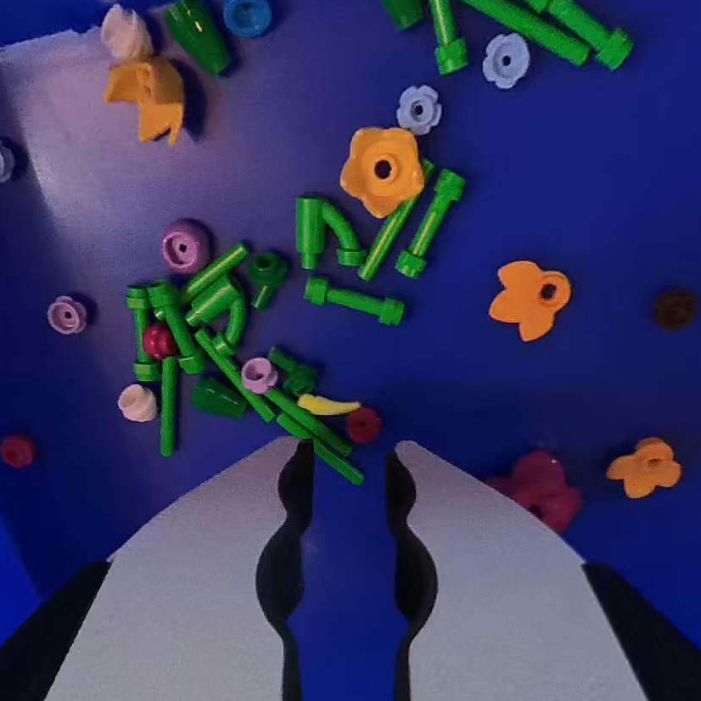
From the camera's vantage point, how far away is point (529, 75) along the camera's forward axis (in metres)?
0.132

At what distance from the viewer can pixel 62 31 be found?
0.443 feet

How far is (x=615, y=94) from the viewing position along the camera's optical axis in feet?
0.430

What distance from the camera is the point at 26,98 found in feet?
0.454

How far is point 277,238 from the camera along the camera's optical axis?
14.2cm

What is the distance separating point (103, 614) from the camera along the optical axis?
0.265 feet

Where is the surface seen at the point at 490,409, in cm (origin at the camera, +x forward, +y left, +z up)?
(14.8, -3.0, -1.5)

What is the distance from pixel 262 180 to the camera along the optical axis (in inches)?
5.48

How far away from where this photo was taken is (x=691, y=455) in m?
0.147

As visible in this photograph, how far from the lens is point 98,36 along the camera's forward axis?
135 mm
